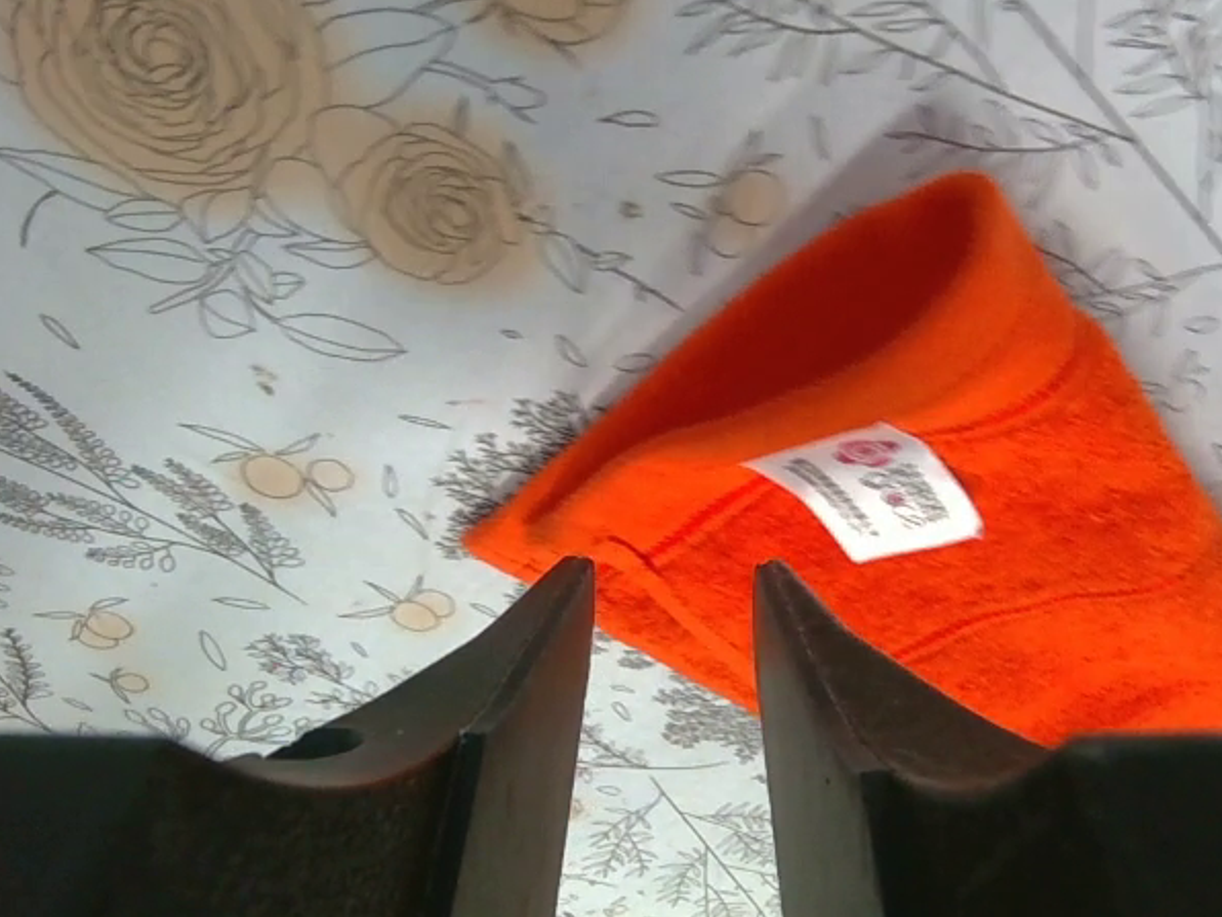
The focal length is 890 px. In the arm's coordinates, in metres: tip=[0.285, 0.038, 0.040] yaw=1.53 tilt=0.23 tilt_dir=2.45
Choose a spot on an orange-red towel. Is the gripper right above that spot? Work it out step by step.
Orange-red towel: at (1089, 622)
Where the gripper would land: (653, 468)
Error right in the image ≈ 0.108 m
Error up in the image ≈ -0.060 m
Image right, in the arm's axes = (cos(yaw), sin(yaw)) = (cos(1.53), sin(1.53)) = (0.041, 0.999)
Image up, in the arm's axes = (-sin(yaw), cos(yaw)) = (-0.999, 0.041)
Move = error right × image right + error up × image up = 0.108 × (0.041, 0.999) + (-0.060) × (-0.999, 0.041) = (0.064, 0.105) m
Goal = tip + move = (0.285, 0.038) + (0.064, 0.105) = (0.349, 0.143) m
Length of the move = √(0.064² + 0.105²) = 0.123 m
Lined up (within 0.02 m)? 0.123 ≥ 0.02, so no
